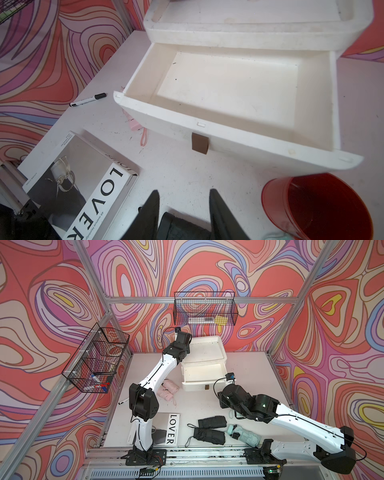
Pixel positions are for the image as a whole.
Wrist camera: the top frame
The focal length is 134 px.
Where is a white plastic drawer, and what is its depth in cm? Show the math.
Location: (228, 135)
Edges: (119, 104), (337, 114)
Apparent size = sqrt((337 - 119)^2 + (114 - 104)^2) = 218 px
Real size: about 24.7 cm
Depth = focal length * real size / apparent size = 134 * 24.7 / 218 = 15.2 cm
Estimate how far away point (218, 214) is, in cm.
7.1
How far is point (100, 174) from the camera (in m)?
0.340
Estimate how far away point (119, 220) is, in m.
0.324
